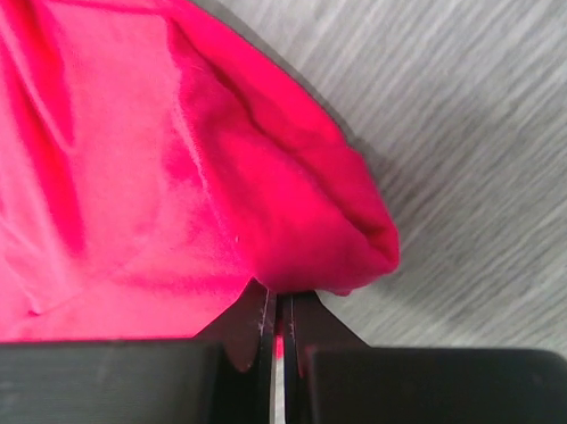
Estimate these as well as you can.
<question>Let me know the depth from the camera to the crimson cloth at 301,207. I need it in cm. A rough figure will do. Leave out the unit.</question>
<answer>13</answer>
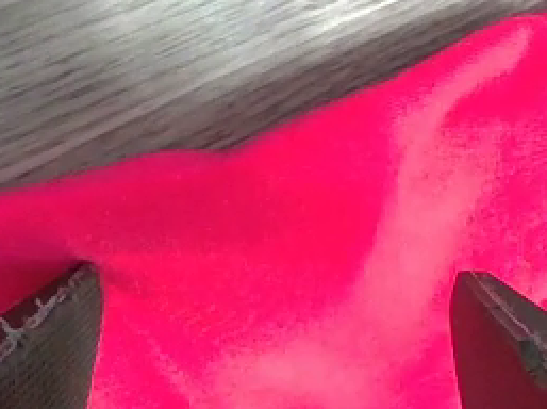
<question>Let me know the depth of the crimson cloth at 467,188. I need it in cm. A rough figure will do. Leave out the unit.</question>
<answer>17</answer>
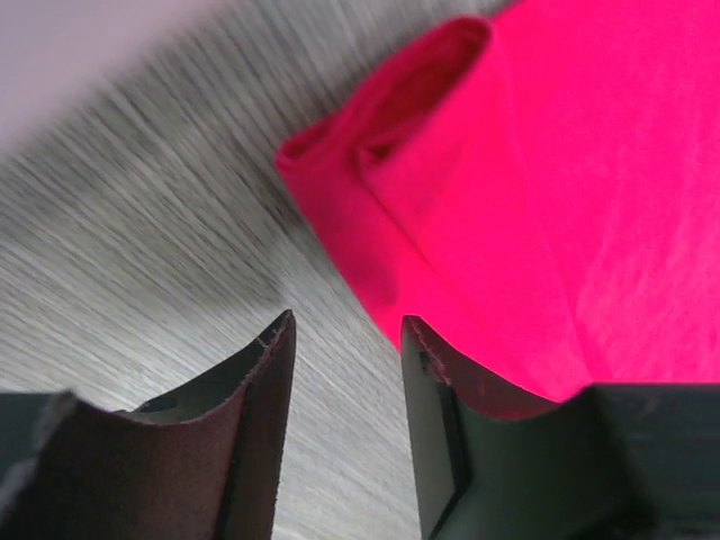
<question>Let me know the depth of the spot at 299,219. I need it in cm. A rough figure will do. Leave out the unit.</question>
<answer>14</answer>
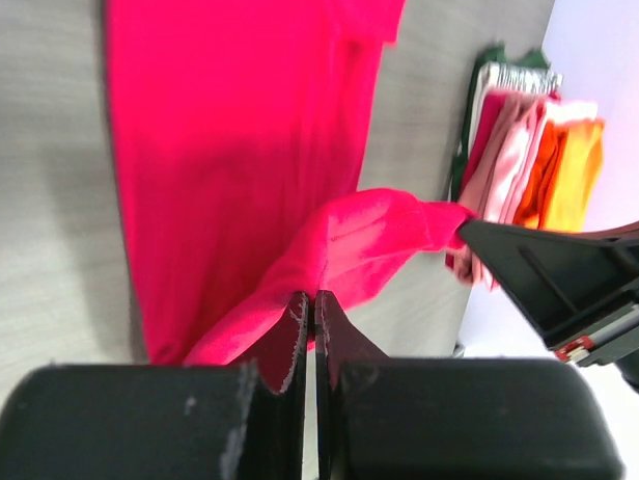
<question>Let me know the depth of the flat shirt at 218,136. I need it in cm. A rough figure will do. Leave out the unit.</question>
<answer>22</answer>
